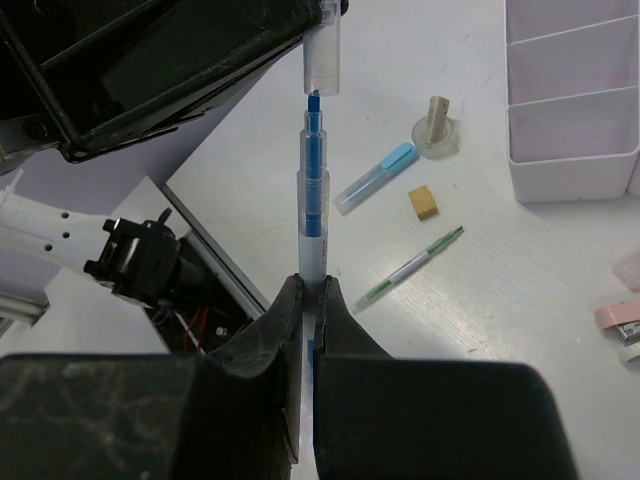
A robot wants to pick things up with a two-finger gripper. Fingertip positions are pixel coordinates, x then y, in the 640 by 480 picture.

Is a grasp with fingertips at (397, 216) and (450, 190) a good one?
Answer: Yes

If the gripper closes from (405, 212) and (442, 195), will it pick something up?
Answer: Yes

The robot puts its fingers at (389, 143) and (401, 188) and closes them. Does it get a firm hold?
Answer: Yes

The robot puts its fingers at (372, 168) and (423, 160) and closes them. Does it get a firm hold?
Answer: No

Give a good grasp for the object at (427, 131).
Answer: [[395, 142], [420, 169]]

